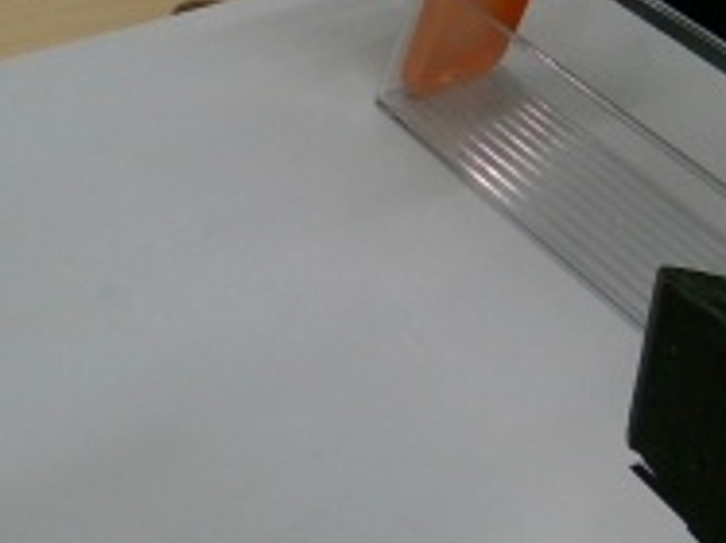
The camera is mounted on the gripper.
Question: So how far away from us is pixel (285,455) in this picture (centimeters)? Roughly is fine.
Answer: Approximately 28cm.

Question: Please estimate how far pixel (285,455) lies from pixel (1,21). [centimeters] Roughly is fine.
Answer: About 30cm apart.

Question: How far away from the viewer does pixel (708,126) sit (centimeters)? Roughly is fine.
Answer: About 50cm from the camera.

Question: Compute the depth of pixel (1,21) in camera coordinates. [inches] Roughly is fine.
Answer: Roughly 17in.

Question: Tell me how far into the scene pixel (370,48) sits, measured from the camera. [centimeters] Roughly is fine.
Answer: The camera is 47cm from pixel (370,48).

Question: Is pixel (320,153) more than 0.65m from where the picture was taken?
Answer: no

